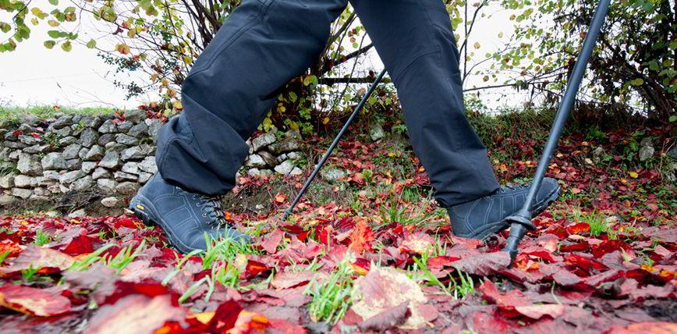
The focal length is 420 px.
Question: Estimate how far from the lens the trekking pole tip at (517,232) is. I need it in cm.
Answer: 83.0 cm.

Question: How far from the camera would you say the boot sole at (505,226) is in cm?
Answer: 102.3 cm.

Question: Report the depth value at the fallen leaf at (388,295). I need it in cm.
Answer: 60.3 cm.

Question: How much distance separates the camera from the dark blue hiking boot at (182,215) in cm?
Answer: 101.2 cm.

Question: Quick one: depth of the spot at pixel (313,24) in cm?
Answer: 103.3 cm.

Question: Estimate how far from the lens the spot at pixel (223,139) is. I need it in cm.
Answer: 98.6 cm.

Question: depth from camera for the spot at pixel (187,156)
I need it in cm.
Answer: 98.9 cm.

